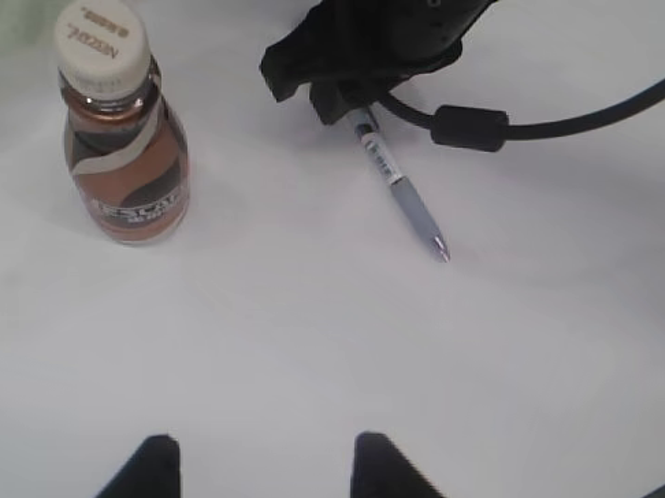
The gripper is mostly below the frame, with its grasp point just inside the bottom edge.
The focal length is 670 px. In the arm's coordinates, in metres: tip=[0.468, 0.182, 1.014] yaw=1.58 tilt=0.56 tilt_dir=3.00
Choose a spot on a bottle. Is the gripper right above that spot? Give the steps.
Bottle: pixel (125, 136)
Spot straight below the gripper: (217, 447)
Error right in the image ~ -0.044 m
Error up in the image ~ 0.125 m
Image right, in the arm's axes = (cos(yaw), sin(yaw)) = (cos(1.58), sin(1.58)) = (-0.009, 1.000)
Image up, in the arm's axes = (-sin(yaw), cos(yaw)) = (-1.000, -0.009)
Move = error right * image right + error up * image up = -0.044 * (-0.009, 1.000) + 0.125 * (-1.000, -0.009) = (-0.125, -0.045) m
Goal = tip + move = (0.468, 0.182) + (-0.125, -0.045) = (0.343, 0.137) m
Distance to move = sqrt((-0.125)**2 + (-0.045)**2) = 0.133 m
Lined up (within 0.02 m)? 0.133 >= 0.02, so no
